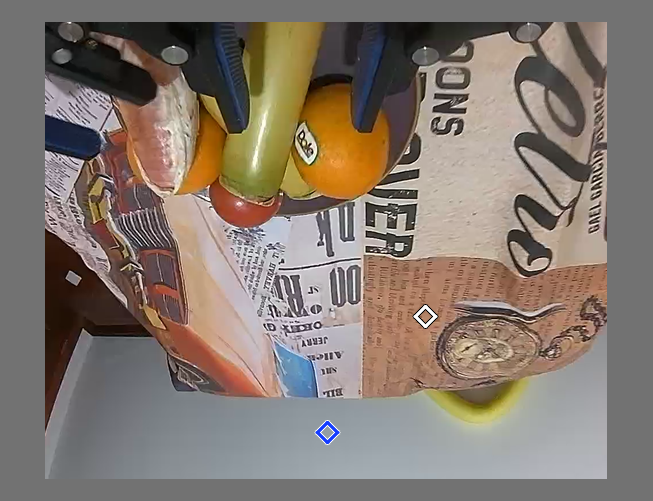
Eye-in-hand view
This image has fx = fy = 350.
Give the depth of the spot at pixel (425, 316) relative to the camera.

0.366 meters

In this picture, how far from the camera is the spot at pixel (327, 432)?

1.116 meters

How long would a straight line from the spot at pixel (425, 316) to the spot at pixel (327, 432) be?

0.943 meters

